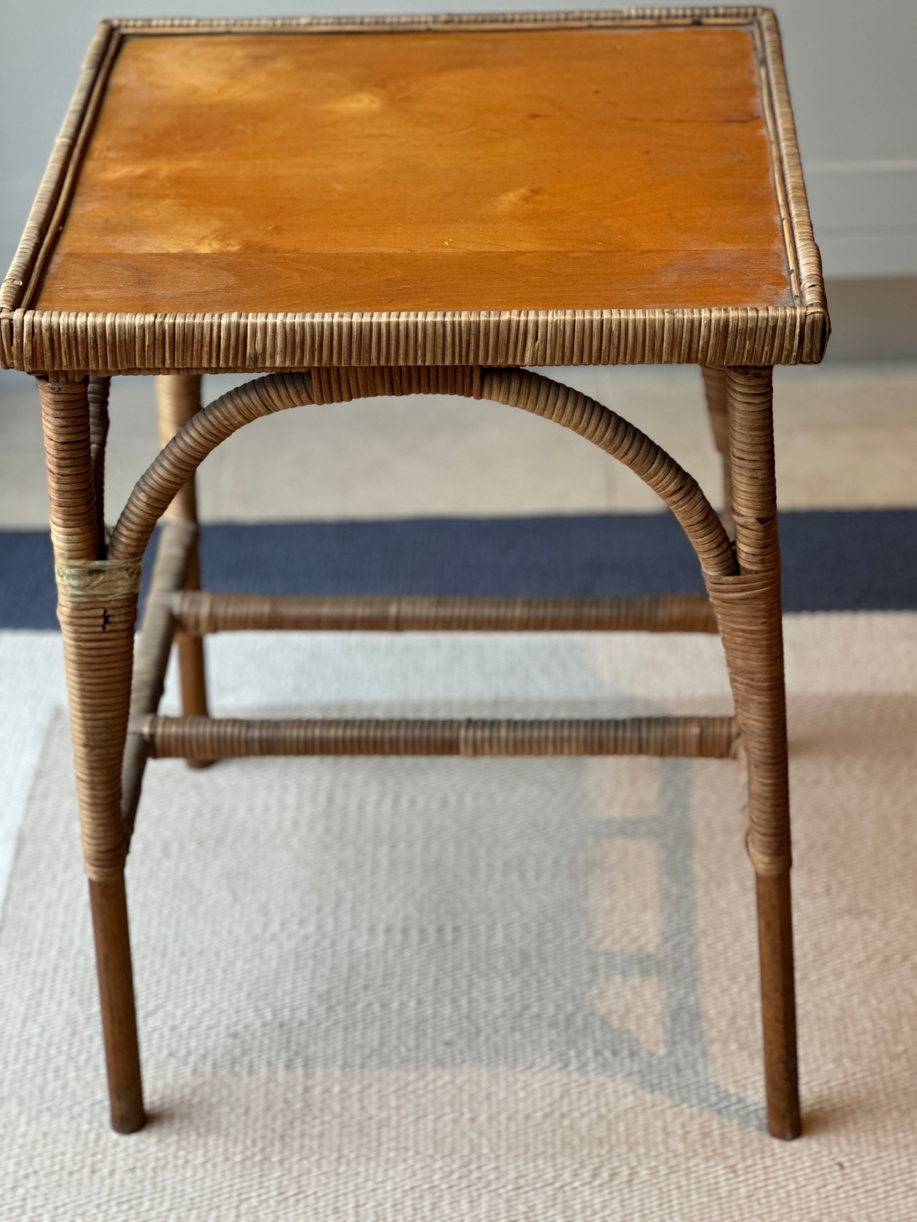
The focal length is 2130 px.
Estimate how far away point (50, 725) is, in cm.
159.4
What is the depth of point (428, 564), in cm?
180.1
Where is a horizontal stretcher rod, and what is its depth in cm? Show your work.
Position in the image: (437, 736)
Edges: (143, 736), (735, 736)
Size in pixels = 735 − 143 = 592 px
Real size ≈ 36.7 cm
Distance = focal length × real size / size in pixels = 2130 × 36.7 / 592 = 132.0 cm
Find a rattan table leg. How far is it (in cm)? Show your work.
Position in the image: (763, 723)
Edges: (745, 369), (781, 1133)
Size in pixels = √((781 − 745)² + (1133 − 369)²) = 765 px
Real size ≈ 42.9 cm
Distance = focal length × real size / size in pixels = 2130 × 42.9 / 765 = 119.4 cm
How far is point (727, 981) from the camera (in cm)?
137.7
